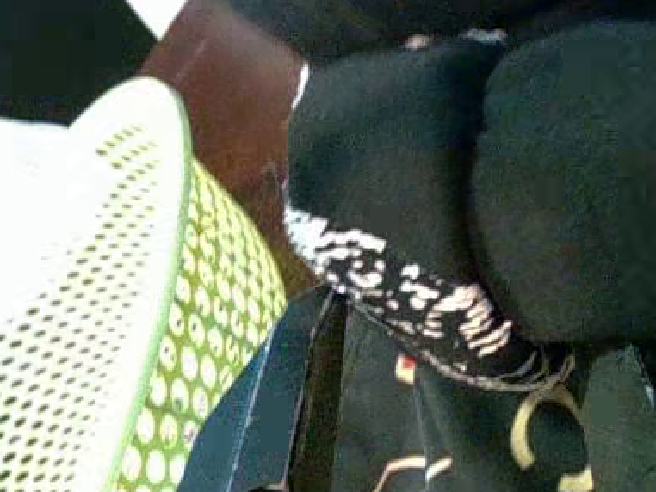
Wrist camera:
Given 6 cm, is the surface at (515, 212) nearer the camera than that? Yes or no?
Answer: No.
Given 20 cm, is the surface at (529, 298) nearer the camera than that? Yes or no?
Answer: Yes.
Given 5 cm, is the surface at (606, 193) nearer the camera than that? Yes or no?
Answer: No.
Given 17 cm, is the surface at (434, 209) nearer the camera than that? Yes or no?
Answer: Yes.
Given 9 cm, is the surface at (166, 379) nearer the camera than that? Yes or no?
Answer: No.
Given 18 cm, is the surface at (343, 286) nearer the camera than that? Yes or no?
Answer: Yes.
